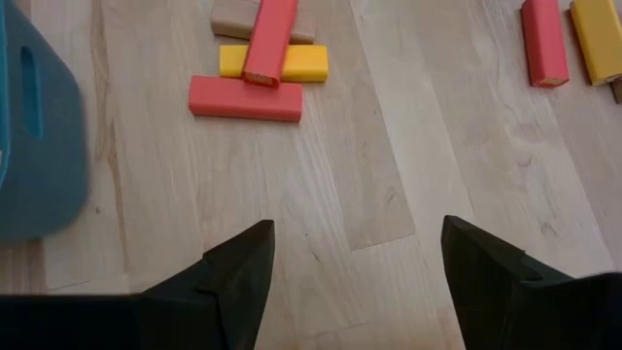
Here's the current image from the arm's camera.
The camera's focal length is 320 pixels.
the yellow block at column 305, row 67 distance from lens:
21.8 cm
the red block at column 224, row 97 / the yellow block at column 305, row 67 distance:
6.0 cm
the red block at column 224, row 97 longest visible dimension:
7.3 cm
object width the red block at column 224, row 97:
2.2 cm
